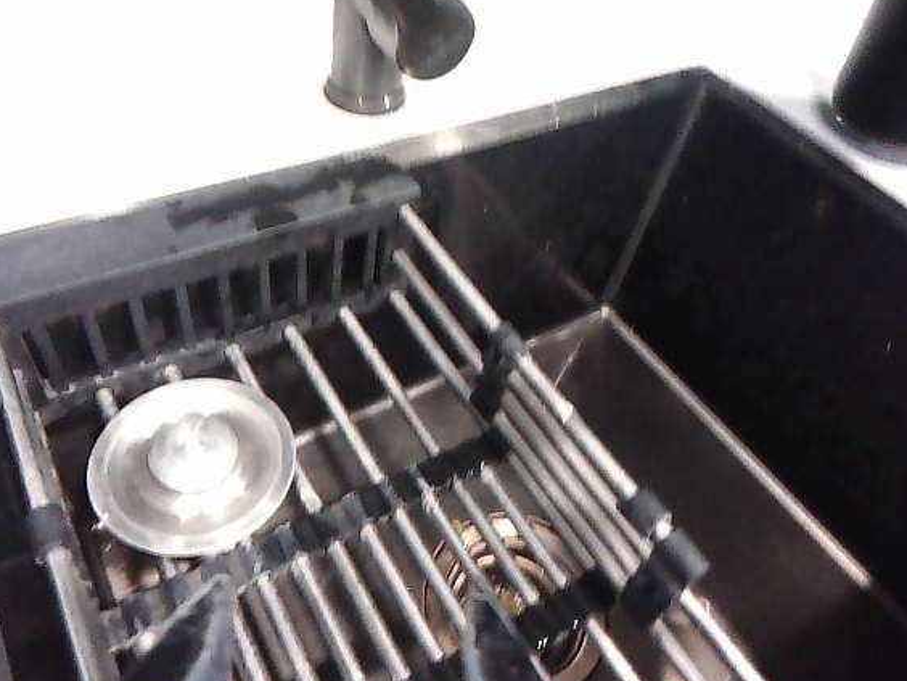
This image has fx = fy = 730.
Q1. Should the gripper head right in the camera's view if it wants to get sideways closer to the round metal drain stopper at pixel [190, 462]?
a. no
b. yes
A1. a. no

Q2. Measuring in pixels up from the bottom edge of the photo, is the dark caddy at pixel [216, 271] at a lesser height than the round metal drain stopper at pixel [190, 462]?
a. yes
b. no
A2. b. no

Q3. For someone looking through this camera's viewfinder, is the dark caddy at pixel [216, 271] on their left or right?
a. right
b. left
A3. b. left

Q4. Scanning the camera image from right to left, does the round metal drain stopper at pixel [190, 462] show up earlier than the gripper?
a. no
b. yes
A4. a. no

